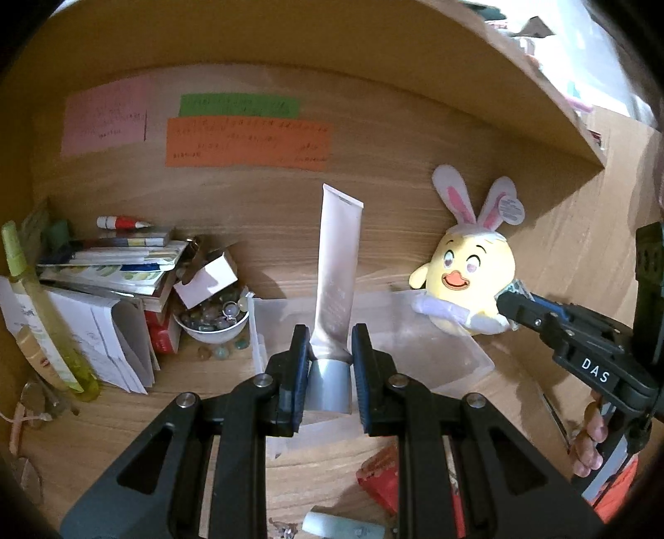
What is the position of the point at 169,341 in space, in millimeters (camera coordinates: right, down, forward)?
(-189, 85, 246)

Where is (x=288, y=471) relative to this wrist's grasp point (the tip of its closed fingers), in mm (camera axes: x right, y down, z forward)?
(-41, 160, 54)

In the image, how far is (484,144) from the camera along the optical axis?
0.351 m

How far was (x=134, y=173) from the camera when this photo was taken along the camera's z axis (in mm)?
231

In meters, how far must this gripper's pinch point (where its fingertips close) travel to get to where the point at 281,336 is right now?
0.208

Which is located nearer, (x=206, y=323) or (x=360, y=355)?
(x=360, y=355)

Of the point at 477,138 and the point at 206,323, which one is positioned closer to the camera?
the point at 206,323

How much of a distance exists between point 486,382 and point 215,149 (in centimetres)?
48.9

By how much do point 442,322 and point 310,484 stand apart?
27.2cm

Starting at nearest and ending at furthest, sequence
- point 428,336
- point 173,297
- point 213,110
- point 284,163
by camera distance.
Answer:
point 213,110 < point 173,297 < point 284,163 < point 428,336

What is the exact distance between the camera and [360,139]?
305 mm

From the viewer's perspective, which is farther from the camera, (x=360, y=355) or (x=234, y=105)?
(x=234, y=105)

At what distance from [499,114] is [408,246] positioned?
26.8 cm

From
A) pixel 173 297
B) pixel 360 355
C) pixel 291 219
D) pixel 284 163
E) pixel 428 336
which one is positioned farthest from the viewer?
pixel 428 336

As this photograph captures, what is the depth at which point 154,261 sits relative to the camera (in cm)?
20.3

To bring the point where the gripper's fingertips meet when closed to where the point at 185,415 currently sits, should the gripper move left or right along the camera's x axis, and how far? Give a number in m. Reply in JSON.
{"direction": "left", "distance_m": 0.042}

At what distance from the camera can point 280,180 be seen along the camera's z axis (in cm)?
30.5

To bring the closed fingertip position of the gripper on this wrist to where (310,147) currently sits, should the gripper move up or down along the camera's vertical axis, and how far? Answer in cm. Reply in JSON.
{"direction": "up", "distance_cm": 18.6}

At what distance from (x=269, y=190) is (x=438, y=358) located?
13.07 inches

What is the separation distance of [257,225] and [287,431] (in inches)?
11.64

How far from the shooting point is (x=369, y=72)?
0.223m

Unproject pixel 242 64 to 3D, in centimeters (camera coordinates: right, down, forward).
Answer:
(-10.1, -23.3, 20.9)

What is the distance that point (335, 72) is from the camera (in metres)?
0.243

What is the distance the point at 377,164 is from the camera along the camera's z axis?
331 millimetres

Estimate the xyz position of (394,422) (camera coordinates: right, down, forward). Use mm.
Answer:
(19, 45, 63)

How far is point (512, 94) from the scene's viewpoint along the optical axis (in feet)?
0.529

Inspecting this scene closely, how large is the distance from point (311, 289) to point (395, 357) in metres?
0.168
